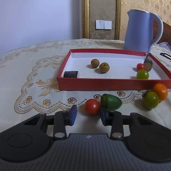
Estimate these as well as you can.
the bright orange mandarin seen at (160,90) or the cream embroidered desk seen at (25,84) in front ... The bright orange mandarin.
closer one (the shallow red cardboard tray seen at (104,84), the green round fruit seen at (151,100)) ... The green round fruit.
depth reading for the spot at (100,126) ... 6in.
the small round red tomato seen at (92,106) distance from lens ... 6in.
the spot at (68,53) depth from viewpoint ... 12in.
